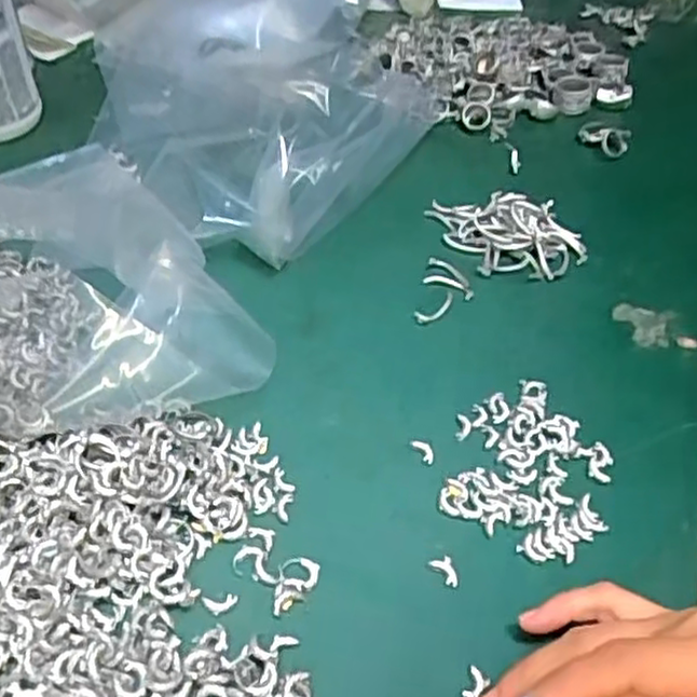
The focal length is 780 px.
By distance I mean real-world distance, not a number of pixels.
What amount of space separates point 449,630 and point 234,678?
0.088m

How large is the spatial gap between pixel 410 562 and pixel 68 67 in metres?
0.496

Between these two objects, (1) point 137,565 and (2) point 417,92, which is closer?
(1) point 137,565

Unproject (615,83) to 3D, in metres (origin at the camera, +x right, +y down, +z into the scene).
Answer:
(0.201, -0.200, 0.594)

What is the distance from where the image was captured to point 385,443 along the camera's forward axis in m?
0.380

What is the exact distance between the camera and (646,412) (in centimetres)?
39.6

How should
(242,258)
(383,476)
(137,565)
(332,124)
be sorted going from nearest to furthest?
(137,565)
(383,476)
(242,258)
(332,124)

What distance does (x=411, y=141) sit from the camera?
549mm

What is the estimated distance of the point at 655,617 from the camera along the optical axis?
0.953 ft

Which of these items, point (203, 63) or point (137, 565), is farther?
point (203, 63)

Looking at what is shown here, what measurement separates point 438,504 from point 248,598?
0.095 metres

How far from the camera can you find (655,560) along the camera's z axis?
343 millimetres

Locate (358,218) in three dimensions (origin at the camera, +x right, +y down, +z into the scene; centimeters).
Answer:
(0.6, -8.3, 49.9)

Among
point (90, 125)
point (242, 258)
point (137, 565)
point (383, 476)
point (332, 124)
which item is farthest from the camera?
point (90, 125)

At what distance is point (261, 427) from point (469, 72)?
1.190 ft

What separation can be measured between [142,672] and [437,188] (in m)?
0.345

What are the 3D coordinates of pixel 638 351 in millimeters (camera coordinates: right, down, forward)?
(155, 1, 425)

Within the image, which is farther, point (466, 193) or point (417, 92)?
point (417, 92)

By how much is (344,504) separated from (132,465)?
9.8 cm

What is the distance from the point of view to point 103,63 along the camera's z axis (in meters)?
0.624

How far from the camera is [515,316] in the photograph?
1.442ft

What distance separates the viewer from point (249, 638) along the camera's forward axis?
31.0cm

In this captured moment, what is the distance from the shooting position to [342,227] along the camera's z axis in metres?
0.495
